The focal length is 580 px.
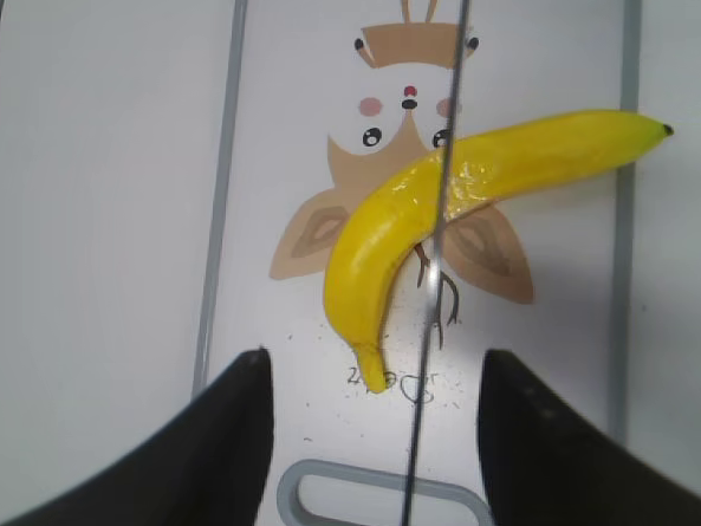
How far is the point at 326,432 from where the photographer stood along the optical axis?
0.309 m

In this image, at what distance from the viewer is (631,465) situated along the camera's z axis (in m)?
0.078

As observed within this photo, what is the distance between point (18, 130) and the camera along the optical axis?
1.242 feet

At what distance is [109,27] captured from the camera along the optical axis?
0.365 metres

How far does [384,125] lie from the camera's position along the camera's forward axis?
311 mm

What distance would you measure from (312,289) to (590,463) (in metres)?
0.244

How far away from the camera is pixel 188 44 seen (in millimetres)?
350

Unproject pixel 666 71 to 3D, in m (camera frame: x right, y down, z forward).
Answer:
(0.155, -0.094, 0.281)

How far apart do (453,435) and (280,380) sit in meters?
0.095

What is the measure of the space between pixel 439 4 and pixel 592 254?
15.6 centimetres

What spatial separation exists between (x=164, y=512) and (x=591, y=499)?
0.049 meters

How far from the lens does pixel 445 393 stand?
0.294 meters

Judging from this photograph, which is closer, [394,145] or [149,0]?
[394,145]

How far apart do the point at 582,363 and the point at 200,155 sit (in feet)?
0.780

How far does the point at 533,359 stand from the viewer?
0.285 m

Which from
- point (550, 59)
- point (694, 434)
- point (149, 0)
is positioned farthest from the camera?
point (149, 0)

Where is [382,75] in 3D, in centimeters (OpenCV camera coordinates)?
(1.7, -10.3, 31.4)

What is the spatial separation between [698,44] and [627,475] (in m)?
0.278

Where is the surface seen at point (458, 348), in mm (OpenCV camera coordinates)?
(54, 43, 294)

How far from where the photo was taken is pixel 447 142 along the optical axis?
27.5 cm

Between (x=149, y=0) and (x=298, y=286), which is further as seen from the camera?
(x=149, y=0)

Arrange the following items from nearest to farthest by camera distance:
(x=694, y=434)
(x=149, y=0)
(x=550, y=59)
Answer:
(x=694, y=434), (x=550, y=59), (x=149, y=0)

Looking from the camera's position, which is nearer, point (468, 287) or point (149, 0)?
point (468, 287)
